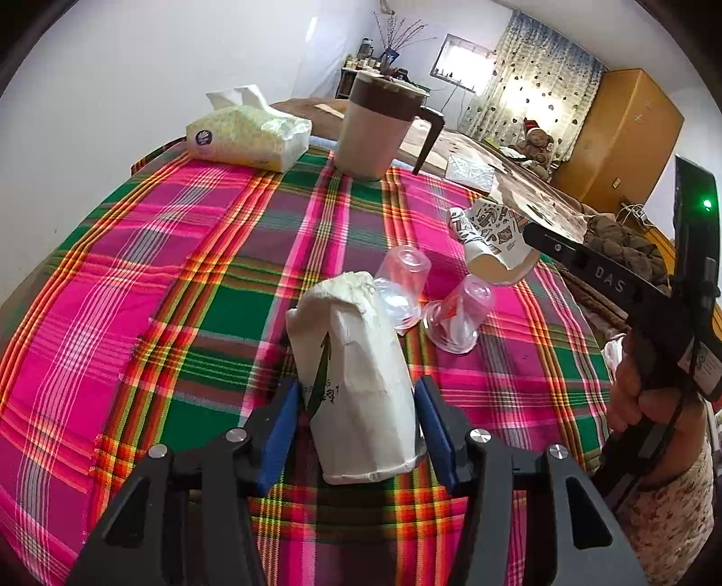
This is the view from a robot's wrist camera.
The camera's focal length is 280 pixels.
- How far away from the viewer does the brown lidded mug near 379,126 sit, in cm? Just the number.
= 26.1
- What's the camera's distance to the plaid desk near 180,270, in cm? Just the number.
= 15.4
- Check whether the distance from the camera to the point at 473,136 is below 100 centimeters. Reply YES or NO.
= NO
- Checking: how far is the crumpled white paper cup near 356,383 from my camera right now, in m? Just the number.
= 0.096
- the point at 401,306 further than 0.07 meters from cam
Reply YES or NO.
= YES
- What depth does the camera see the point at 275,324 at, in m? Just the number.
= 0.152
